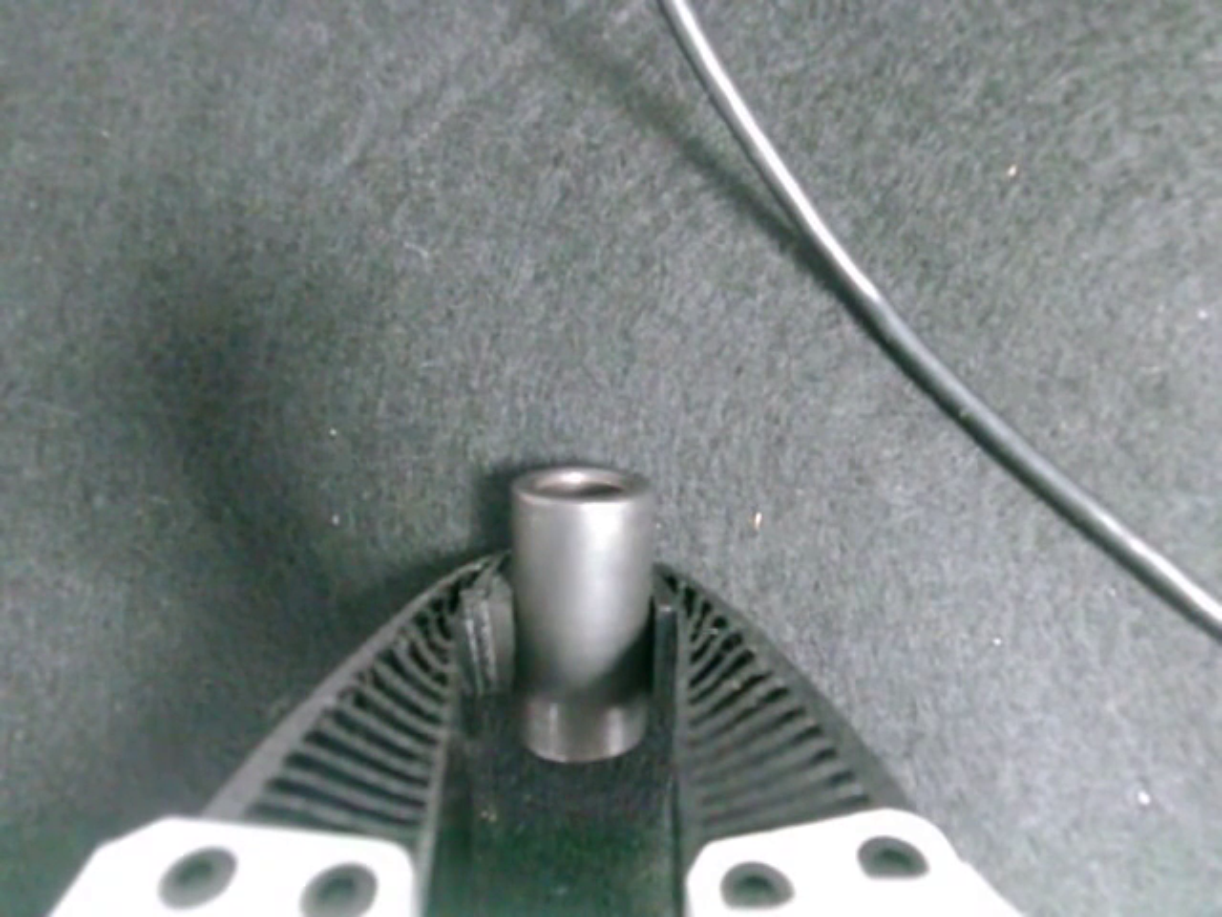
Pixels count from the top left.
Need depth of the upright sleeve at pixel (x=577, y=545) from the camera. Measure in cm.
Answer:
approx. 10.9 centimeters
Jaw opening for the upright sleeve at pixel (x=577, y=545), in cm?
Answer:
approx. 1.8 centimeters
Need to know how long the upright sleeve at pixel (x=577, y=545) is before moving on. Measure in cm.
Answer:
approx. 3.9 centimeters
